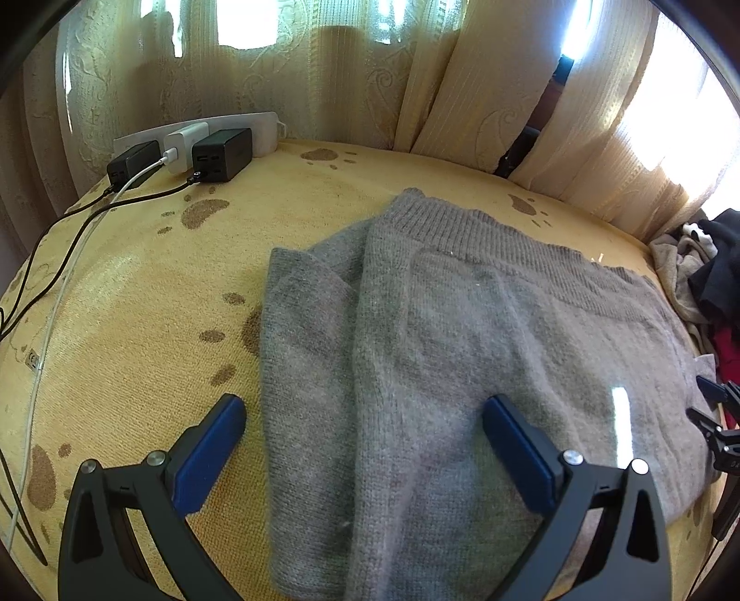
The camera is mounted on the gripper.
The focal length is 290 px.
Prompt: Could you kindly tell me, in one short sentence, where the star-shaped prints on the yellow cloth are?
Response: The prints are actually shaped like paws, and they are scattered across the yellow cloth around the garment.

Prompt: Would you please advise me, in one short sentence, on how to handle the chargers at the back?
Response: Please hold them by their casings and avoid tugging on the cables.

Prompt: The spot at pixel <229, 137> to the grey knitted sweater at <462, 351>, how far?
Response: 26.2 centimeters

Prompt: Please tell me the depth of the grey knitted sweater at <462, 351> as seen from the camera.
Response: 12.0 centimeters

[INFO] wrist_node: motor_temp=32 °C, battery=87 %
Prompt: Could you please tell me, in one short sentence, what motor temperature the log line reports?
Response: The log line reports a motor temperature of 32 °C.

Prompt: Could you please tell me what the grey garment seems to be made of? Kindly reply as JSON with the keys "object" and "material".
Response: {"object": "grey garment", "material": "knitted fabric"}

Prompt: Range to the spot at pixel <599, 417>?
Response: 10.2 centimeters

